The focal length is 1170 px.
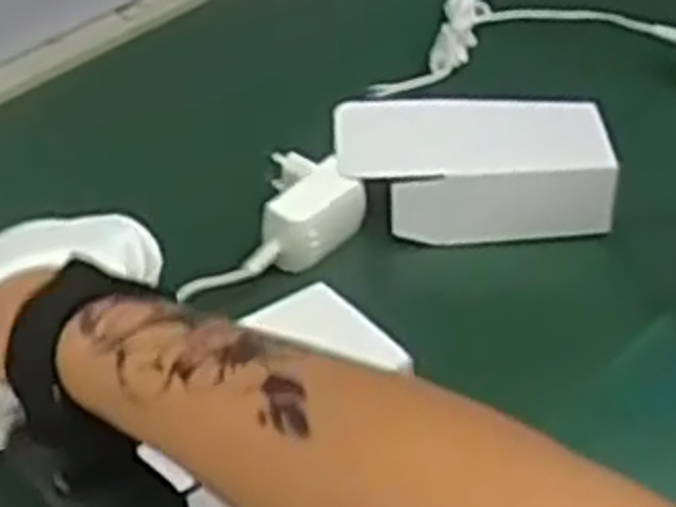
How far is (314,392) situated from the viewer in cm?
32.2

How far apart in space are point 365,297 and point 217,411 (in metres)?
0.30

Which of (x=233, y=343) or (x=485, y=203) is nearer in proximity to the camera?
(x=233, y=343)

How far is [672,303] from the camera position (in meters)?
0.63

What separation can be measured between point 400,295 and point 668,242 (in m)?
0.15

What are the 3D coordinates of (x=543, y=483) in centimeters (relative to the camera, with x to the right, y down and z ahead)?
(5.0, 5.6, 28.3)

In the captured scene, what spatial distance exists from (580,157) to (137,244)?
26.0 cm

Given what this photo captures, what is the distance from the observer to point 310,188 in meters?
0.61

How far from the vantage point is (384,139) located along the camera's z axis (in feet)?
2.09

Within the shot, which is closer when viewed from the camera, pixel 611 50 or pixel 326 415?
pixel 326 415

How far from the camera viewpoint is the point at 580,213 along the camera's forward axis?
0.63 meters

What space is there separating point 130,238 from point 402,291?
0.664ft

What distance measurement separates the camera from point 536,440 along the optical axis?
11.80 inches

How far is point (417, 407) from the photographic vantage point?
0.31 meters

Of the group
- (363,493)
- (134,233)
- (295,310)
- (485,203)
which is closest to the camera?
(363,493)

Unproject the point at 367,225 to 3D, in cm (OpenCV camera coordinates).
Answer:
(1.6, -1.5, 63.2)

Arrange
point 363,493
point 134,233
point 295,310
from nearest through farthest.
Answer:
point 363,493
point 134,233
point 295,310

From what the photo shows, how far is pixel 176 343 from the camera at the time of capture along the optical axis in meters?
0.36

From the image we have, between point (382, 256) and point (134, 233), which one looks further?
point (382, 256)

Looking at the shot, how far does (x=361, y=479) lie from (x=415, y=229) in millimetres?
335

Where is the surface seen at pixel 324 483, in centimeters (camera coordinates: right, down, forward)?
(-0.4, 6.1, 31.1)

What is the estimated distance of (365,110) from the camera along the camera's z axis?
64.2 cm

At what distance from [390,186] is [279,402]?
0.31 metres
